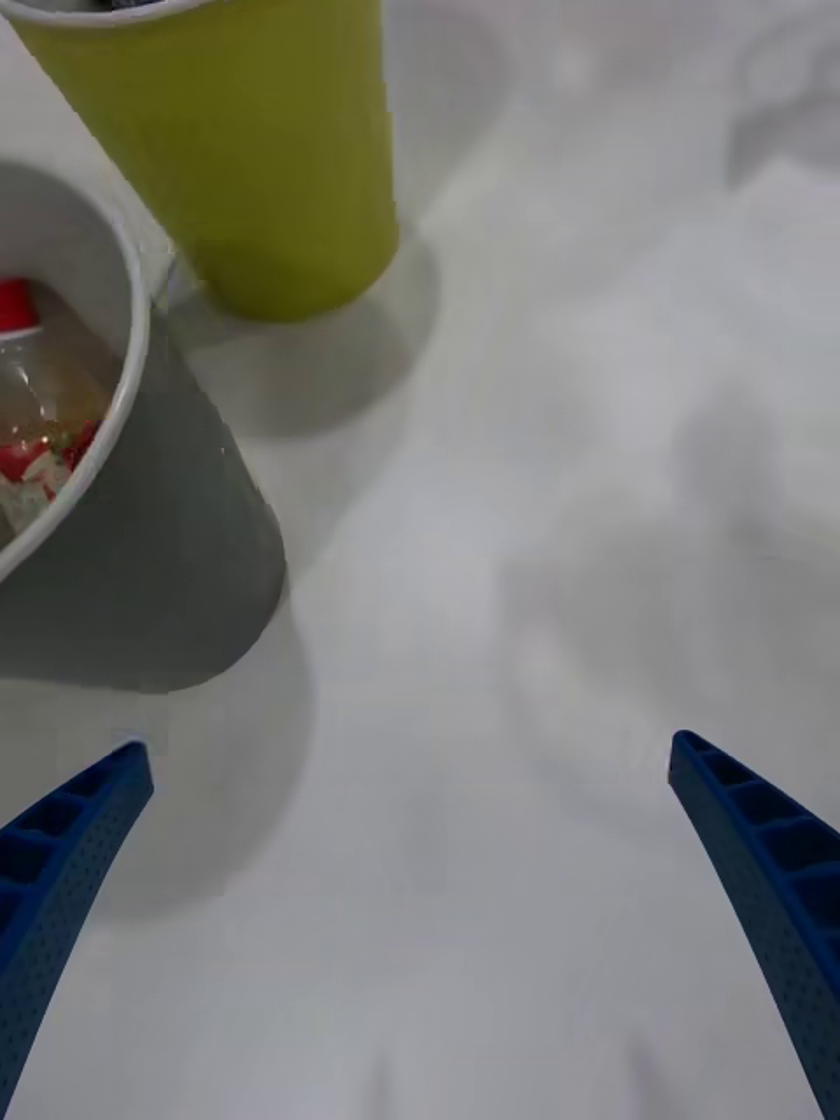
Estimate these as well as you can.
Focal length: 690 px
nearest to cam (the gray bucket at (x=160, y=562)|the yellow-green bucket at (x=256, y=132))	The gray bucket.
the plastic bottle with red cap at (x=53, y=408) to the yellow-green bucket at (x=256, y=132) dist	17.4 cm.
